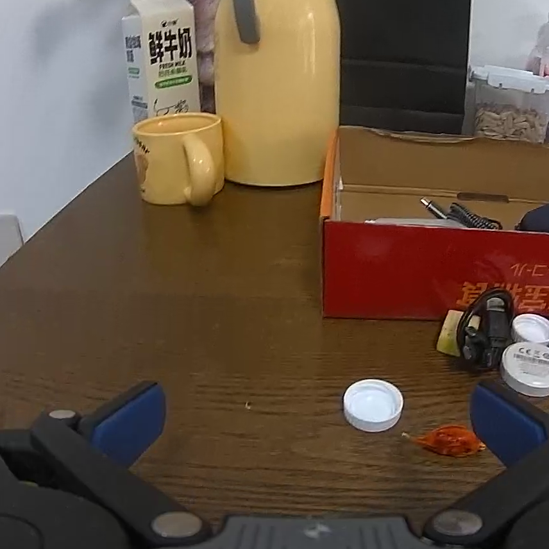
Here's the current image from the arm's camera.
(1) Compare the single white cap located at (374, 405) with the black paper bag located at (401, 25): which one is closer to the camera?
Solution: The single white cap is closer.
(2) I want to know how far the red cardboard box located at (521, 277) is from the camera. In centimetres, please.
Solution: Somewhere near 28.5 centimetres.
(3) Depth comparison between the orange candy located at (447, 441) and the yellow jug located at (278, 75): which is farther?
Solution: The yellow jug is farther.
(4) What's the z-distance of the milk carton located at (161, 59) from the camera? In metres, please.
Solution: The camera is 0.524 metres from the milk carton located at (161, 59).
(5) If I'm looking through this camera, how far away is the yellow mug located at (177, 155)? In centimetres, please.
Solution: Roughly 44.6 centimetres from the viewpoint.
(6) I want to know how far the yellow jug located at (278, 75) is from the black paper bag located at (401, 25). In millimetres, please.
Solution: That's roughly 211 millimetres.
